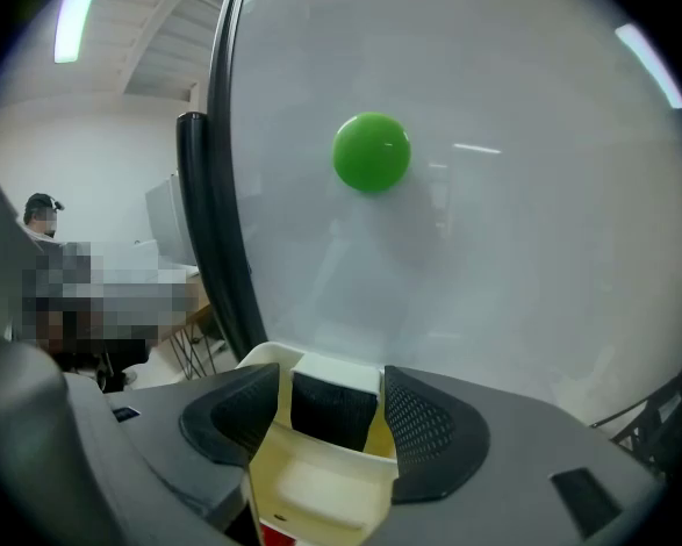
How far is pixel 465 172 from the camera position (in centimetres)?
19.6

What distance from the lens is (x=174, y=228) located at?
1.339m

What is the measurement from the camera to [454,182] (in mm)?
207

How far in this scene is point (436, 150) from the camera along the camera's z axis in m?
0.197

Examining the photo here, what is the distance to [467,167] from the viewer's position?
7.58 inches

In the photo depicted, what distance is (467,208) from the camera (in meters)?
0.215

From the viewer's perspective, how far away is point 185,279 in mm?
948

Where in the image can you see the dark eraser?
(336, 419)

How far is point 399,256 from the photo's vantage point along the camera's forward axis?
0.274m

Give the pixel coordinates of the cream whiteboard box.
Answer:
[316,493]
